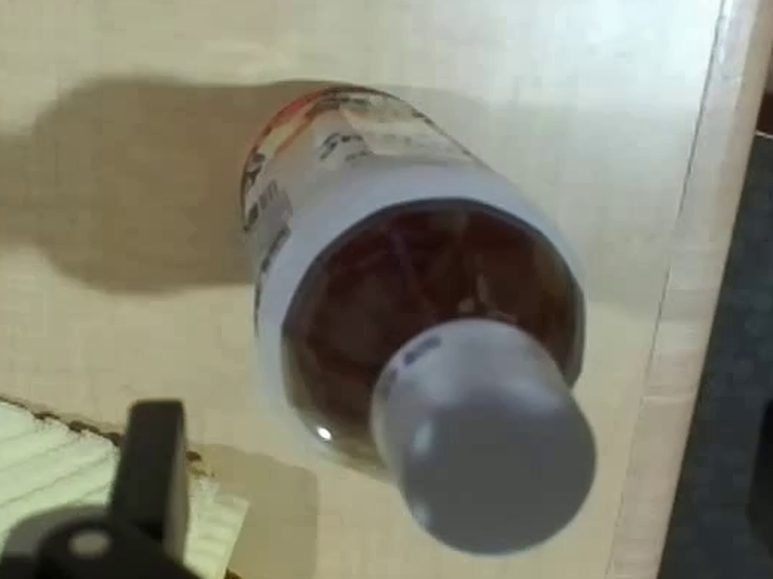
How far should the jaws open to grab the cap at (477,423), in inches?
1.2 inches
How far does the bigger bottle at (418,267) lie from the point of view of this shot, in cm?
19.5 centimetres
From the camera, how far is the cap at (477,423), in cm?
16.3 centimetres
